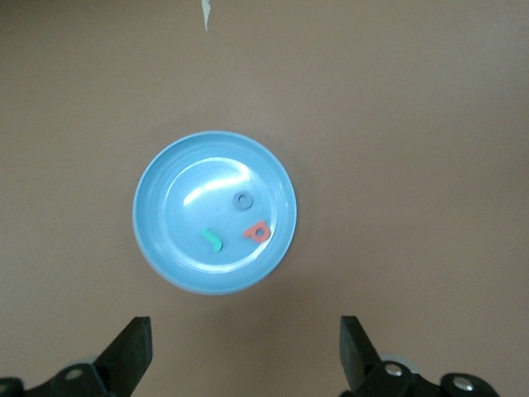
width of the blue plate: 20 centimeters
